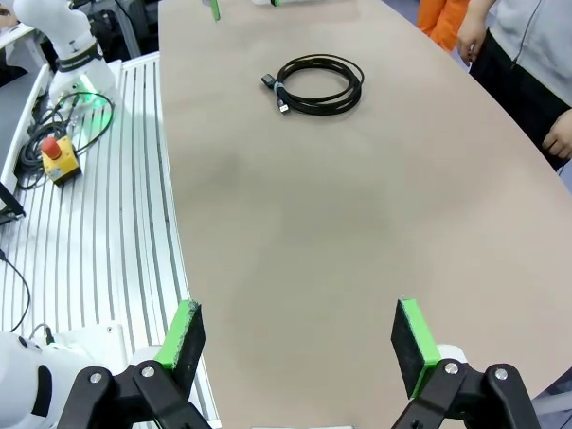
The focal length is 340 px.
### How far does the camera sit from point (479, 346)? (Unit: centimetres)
32.0

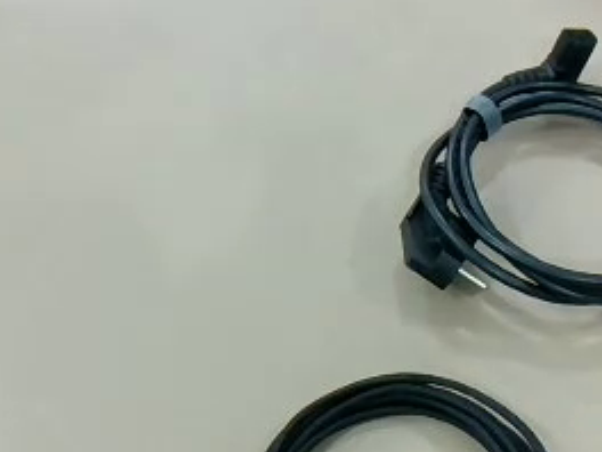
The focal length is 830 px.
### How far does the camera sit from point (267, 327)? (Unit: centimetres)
43.4

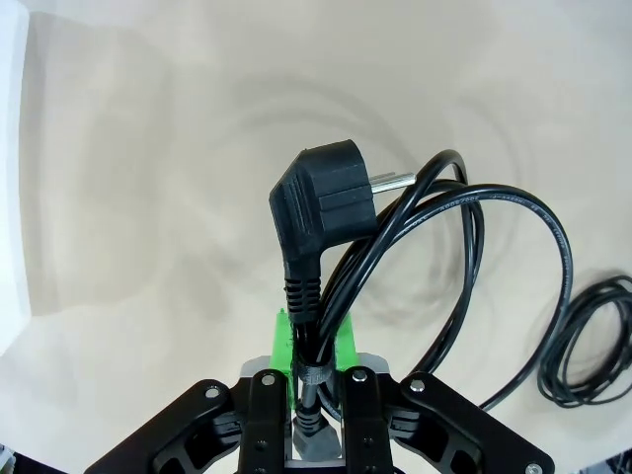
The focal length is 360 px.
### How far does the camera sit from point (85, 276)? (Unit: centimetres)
24.7

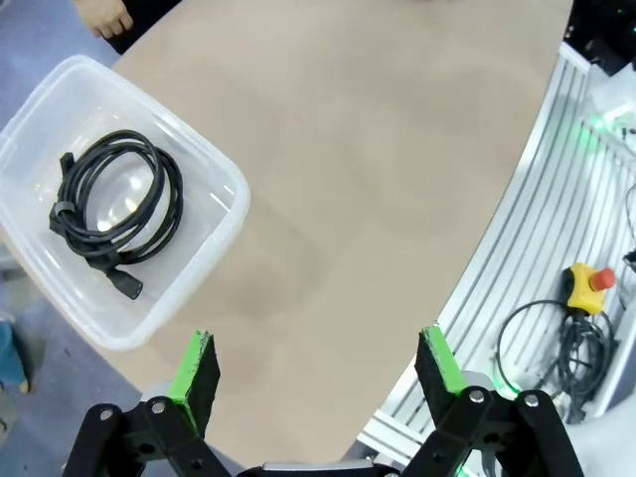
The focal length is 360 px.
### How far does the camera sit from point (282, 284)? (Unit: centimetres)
40.7

